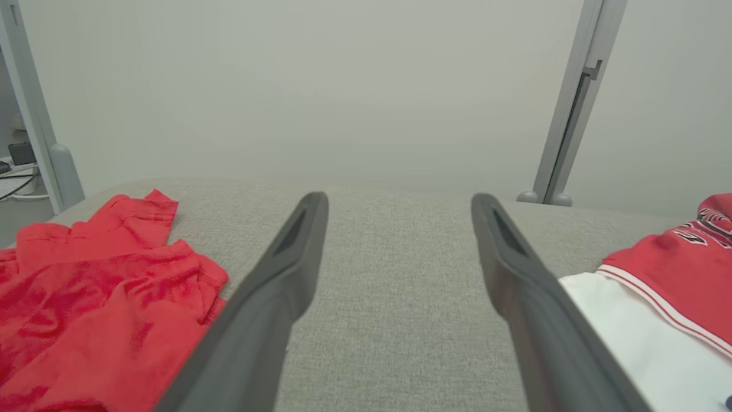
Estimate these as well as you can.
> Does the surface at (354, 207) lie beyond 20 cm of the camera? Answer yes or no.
yes
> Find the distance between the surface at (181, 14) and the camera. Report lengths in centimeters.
65.0 cm
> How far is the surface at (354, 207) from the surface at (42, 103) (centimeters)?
74.7 cm
